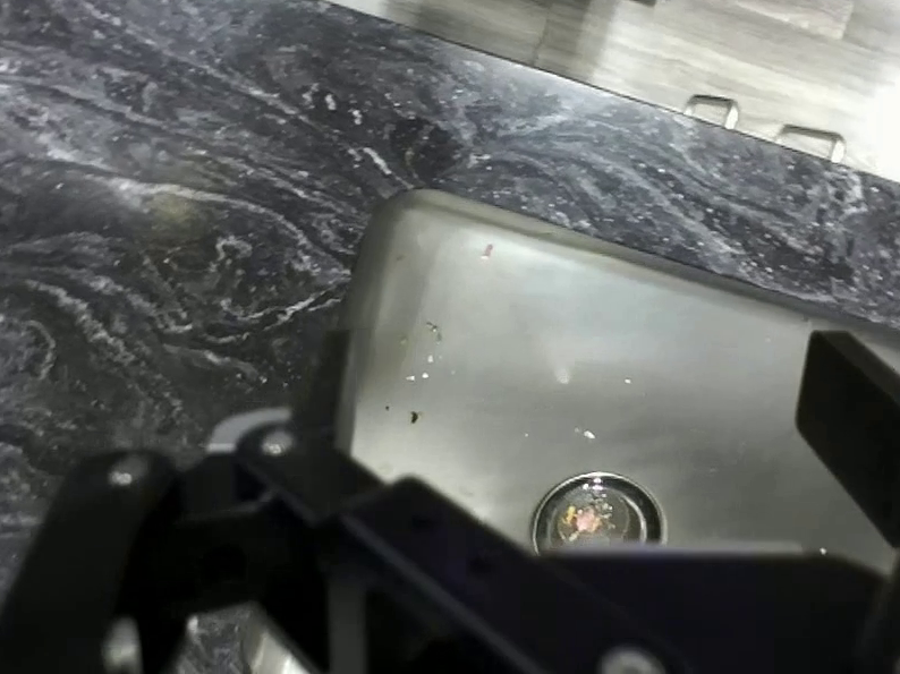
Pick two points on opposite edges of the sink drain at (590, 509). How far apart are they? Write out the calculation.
Physical size ≈ 10.3 cm
Endpoints: (534, 515), (655, 504)
Size in pixels = √((655 - 534)² + (515 - 504)²) = 121 px
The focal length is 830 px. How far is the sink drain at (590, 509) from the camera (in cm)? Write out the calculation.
Depth = focal length · physical size / size in pixels = 830 · 10.3 / 121 = 70.7 cm
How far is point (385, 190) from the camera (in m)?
0.494
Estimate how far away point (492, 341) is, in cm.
67.6
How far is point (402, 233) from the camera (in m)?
0.646
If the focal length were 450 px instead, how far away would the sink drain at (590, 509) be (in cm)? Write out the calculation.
Depth = focal length · physical size / size in pixels = 450 · 10.3 / 121 = 38.3 cm
